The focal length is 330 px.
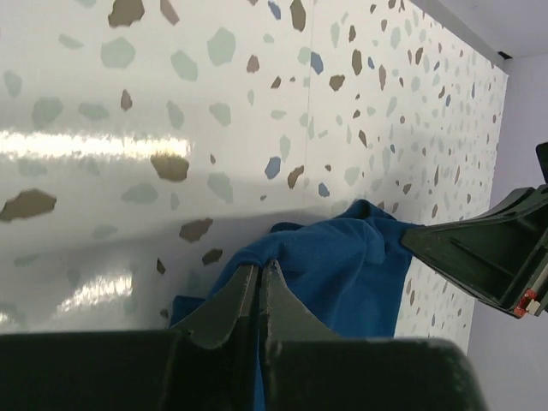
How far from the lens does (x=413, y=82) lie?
13.06 inches

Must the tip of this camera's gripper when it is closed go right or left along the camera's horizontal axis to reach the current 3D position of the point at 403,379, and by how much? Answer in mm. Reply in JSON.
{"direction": "right", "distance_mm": 20}

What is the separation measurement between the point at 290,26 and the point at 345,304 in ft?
0.693

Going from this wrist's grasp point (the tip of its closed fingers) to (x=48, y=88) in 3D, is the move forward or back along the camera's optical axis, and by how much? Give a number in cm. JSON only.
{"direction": "back", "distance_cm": 2.0}

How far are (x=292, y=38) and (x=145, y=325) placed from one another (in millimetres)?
191

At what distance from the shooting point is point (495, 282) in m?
0.240

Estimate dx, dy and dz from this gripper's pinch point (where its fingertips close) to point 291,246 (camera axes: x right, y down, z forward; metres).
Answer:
(0.015, -0.003, 0.042)

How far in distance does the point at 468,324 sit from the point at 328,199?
53.0 centimetres

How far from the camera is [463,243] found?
247 mm

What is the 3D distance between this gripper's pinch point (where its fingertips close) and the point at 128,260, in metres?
0.066

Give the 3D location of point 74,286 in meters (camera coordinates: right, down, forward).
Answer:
(-0.090, 0.034, 0.145)

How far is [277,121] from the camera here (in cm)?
21.4

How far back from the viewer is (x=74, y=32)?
13.2cm

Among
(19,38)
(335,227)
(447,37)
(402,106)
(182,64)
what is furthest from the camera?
(447,37)

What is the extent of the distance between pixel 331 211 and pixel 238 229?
9.3 centimetres

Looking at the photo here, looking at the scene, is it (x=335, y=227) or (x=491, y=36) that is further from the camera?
(x=491, y=36)

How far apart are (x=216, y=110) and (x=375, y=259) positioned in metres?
0.160

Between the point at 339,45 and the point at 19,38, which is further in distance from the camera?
the point at 339,45

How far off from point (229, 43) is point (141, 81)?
5.6 cm

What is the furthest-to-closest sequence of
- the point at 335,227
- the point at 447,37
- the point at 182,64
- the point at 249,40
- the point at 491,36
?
the point at 491,36, the point at 447,37, the point at 335,227, the point at 249,40, the point at 182,64

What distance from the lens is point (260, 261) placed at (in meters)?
0.135

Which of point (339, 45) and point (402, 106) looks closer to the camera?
point (339, 45)

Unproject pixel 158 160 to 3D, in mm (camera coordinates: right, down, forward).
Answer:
(-59, -23, 164)

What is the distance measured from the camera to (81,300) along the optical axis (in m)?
0.148

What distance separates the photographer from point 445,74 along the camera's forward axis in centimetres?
38.3

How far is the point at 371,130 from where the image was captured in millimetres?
290

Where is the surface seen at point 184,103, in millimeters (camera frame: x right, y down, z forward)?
(-48, -53, 168)
